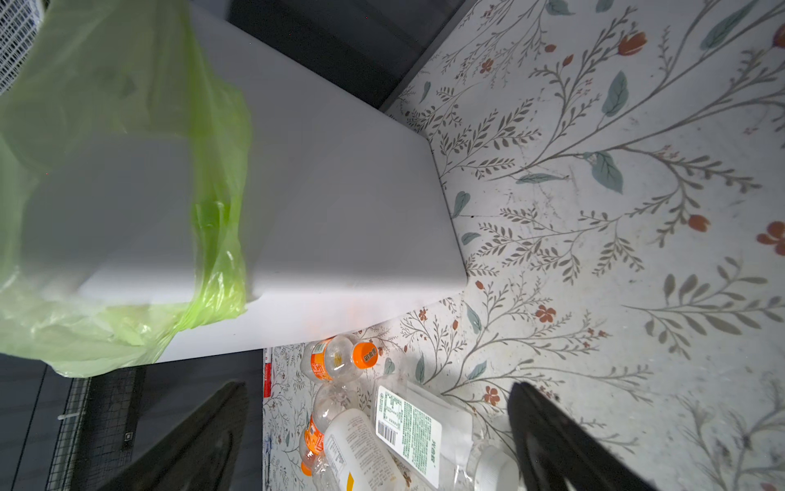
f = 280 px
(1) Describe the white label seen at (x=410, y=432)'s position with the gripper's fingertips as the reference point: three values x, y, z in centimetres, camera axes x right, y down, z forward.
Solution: (3.3, 13.3, 18.5)
